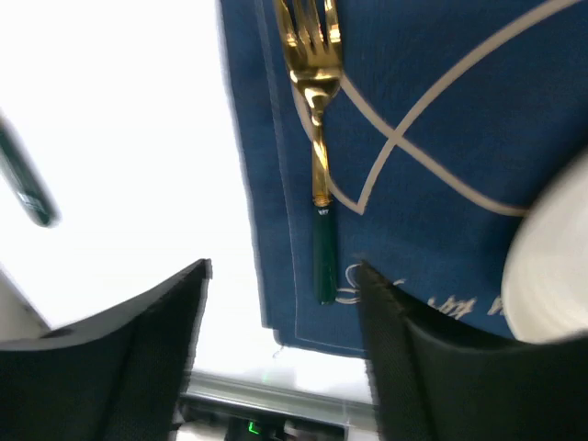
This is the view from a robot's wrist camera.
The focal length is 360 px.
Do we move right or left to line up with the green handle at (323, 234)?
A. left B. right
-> B
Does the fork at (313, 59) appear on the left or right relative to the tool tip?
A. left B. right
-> B
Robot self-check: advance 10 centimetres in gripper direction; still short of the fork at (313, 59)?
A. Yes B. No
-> B
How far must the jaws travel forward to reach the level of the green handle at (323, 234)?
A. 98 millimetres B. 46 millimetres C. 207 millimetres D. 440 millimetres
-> B
